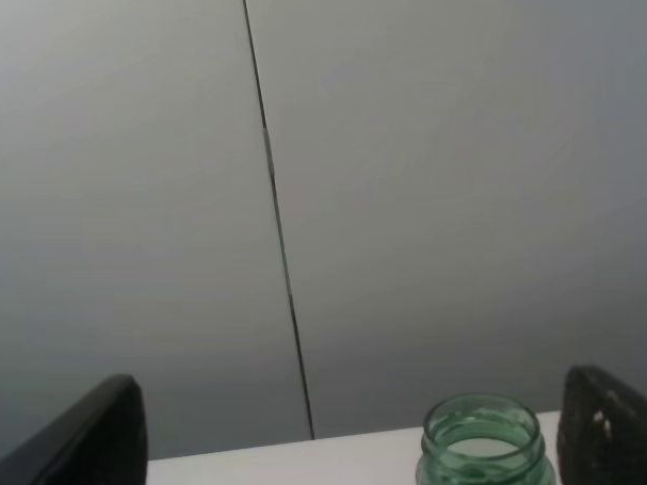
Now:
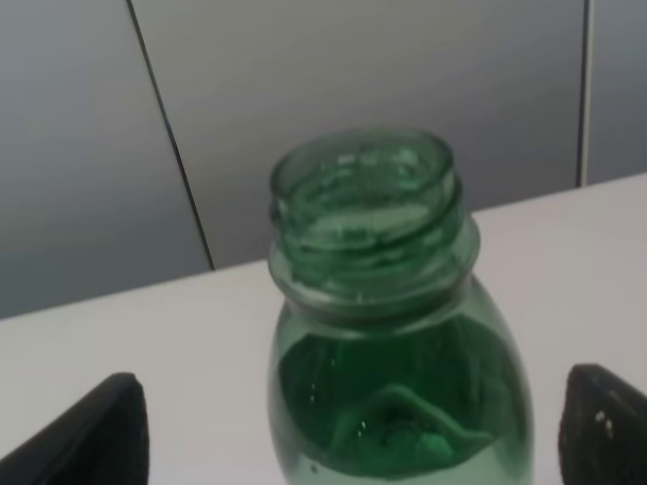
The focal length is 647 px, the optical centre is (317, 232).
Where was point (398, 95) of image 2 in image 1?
[490, 295]
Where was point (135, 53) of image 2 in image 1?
[275, 244]
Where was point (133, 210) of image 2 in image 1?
[250, 369]
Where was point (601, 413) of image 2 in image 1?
on the gripper
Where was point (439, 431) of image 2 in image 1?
out of view
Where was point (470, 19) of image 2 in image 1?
[558, 239]
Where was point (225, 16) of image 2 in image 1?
[350, 221]
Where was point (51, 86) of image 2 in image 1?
[205, 263]
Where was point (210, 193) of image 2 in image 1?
[317, 362]
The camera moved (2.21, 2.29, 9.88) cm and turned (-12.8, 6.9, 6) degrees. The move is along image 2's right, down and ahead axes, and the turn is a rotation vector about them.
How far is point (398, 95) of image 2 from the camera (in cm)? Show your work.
In image 1: (490, 295)
Lens distortion: small
Without the rotation = (490, 295) rotated by (12.8, -6.9, -6) degrees = (407, 136)
Disparity in y = 136 − 95 = 41 px
Pixels from centre = 136 − 232 = -96 px
Depth = (focal length × move down − pixels from centre × move ahead) ÷ disparity = (647 × 2.29 − (-96) × 9.88) ÷ 41 = (1481.63 − (-948.48)) ÷ 41 = 2430.11 ÷ 41 = 59.3 cm
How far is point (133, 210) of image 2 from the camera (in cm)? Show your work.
In image 1: (250, 369)
Lens distortion: small
Without the rotation = (250, 369) rotated by (12.8, -6.9, -6) degrees = (179, 234)
Disparity in x = 179 − 133 = 46 px
Pixels from centre = 179 − 317 = -138 px
Depth = (focal length × move right − pixels from centre × move ahead) ÷ disparity = (647 × 2.21 − (-138) × 9.88) ÷ 46 = (1429.87 − (-1363.44)) ÷ 46 = 2793.31 ÷ 46 = 60.7 cm
